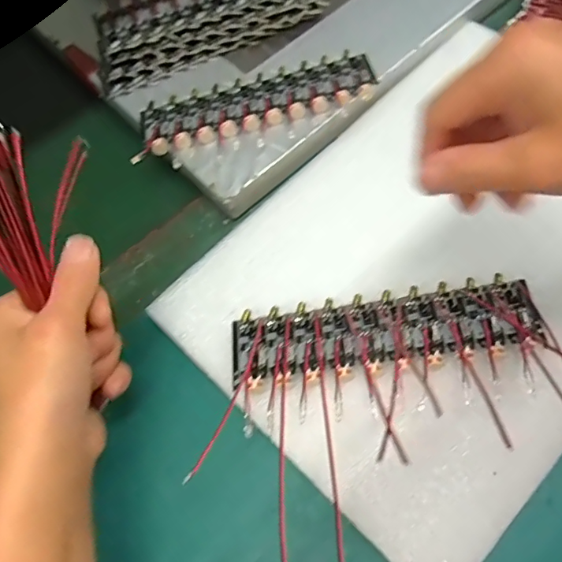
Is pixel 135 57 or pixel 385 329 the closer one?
pixel 385 329

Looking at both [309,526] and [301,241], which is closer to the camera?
[309,526]

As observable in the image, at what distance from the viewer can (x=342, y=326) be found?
0.887ft

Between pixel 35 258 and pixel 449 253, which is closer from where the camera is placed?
pixel 35 258

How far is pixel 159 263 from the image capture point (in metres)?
0.328

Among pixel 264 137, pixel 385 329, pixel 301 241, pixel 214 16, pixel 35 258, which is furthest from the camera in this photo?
pixel 214 16

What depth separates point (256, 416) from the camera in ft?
0.832

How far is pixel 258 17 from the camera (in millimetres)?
370

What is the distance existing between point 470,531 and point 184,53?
0.359 metres

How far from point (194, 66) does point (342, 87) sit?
0.389 ft

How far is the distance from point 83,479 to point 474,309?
0.206 meters

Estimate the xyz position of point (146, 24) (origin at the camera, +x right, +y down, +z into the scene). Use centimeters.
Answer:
(-9.7, -18.6, 37.1)

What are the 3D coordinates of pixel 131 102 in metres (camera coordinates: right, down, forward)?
(-0.108, -0.130, 0.372)

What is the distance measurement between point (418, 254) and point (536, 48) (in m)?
0.135

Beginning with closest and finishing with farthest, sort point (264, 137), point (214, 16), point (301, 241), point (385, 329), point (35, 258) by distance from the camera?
1. point (35, 258)
2. point (385, 329)
3. point (301, 241)
4. point (264, 137)
5. point (214, 16)

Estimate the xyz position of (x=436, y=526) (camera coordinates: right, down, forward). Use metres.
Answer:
(0.072, 0.113, 0.221)

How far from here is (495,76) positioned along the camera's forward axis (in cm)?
16.3

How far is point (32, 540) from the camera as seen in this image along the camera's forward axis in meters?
0.187

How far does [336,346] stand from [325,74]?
0.199m

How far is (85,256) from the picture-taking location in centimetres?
24.3

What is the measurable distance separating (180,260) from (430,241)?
0.517 feet

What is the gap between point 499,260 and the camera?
0.268 m

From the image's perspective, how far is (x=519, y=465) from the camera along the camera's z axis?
0.744 feet
